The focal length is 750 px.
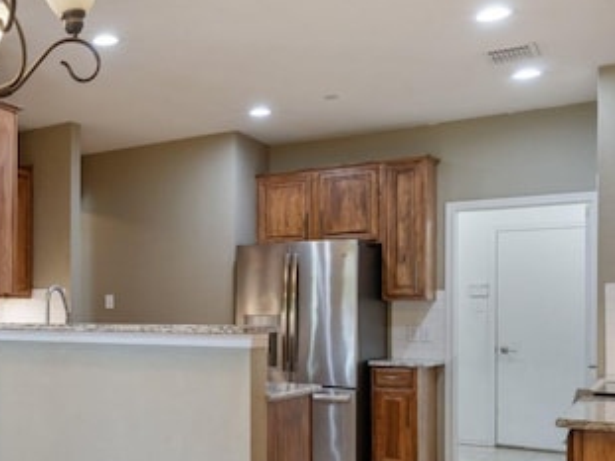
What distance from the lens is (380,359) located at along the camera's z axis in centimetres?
575

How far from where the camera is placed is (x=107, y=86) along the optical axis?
185 inches

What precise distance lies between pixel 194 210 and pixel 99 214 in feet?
3.34

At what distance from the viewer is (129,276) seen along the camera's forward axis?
6339mm

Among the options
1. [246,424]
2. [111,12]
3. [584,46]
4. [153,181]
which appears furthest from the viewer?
[153,181]

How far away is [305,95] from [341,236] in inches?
49.9

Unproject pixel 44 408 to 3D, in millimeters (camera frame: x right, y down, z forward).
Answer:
(-1187, 803, 3193)

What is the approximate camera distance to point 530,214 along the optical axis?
6.75 meters

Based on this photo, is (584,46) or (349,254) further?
(349,254)

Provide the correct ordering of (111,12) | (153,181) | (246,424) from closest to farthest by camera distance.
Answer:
(246,424) → (111,12) → (153,181)

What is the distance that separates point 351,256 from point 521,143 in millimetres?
1432

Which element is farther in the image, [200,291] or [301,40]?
[200,291]

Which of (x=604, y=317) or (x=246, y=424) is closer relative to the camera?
(x=246, y=424)

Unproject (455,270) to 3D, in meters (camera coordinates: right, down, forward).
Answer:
(1.08, 0.31, 5.77)

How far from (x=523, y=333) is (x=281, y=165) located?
2.54 meters

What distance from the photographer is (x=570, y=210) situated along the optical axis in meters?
6.63

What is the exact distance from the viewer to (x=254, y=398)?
2.78 m

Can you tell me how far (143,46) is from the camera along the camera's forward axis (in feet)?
13.1

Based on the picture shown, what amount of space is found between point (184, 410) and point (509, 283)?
4511mm

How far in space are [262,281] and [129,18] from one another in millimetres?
2629

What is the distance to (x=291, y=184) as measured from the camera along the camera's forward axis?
6135 mm

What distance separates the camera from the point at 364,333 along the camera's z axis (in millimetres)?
5483

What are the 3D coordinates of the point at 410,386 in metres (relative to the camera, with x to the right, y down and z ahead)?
(0.71, 1.11, 5.34)
